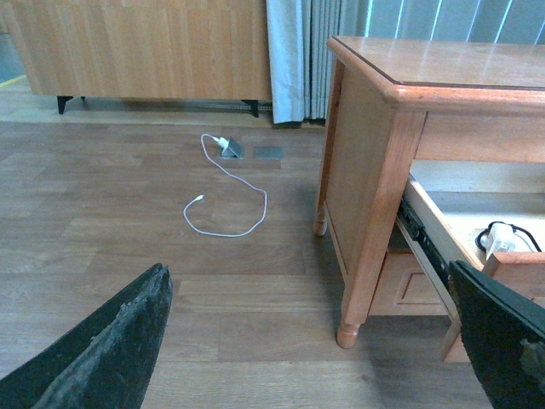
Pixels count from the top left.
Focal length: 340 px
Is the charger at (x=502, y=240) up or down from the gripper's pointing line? down
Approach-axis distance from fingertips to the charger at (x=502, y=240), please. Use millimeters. around 250mm
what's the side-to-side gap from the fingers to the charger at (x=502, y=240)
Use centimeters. right by 26.5cm
